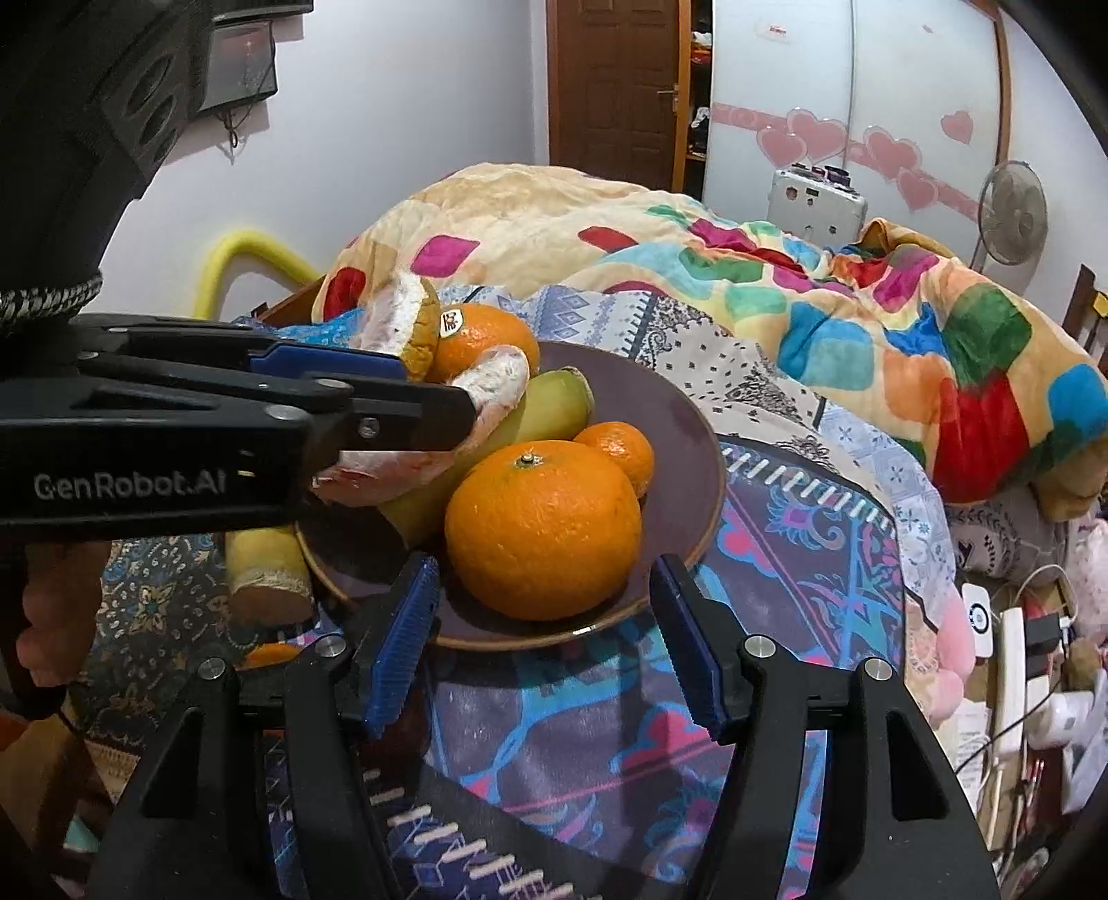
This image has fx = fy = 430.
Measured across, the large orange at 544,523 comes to 6 centimetres.
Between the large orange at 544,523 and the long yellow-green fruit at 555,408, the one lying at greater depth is the long yellow-green fruit.
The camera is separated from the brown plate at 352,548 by 16 centimetres.
